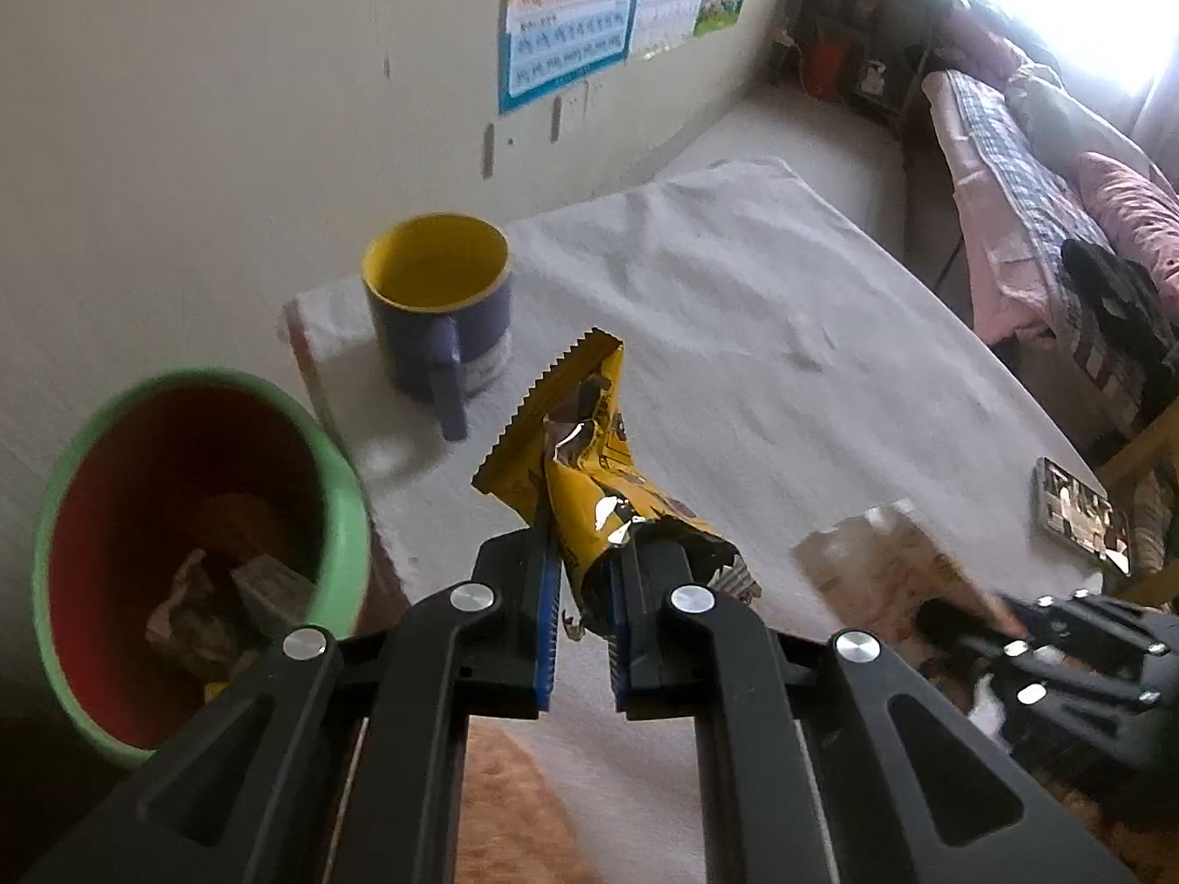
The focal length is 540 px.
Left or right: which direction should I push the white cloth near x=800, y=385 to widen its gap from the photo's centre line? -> right
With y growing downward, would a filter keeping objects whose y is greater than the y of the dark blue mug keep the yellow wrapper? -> yes
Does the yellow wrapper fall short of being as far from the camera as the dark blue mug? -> yes
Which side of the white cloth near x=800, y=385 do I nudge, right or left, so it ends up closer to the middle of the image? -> right
